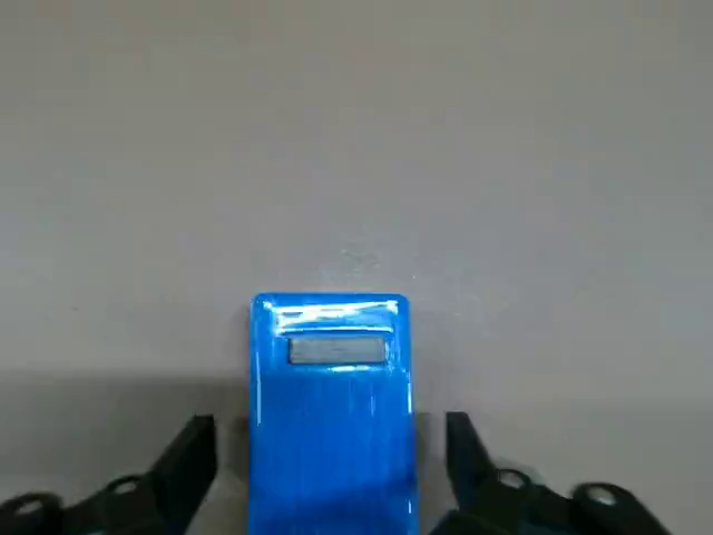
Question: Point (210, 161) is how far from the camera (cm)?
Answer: 17.4 cm

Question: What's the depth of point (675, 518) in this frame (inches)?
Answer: 6.8 in

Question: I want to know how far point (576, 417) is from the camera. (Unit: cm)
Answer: 17.4 cm

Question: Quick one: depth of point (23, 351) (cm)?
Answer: 15.4 cm

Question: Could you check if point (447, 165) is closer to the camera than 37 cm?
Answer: Yep

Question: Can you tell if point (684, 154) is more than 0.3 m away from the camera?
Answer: Nope

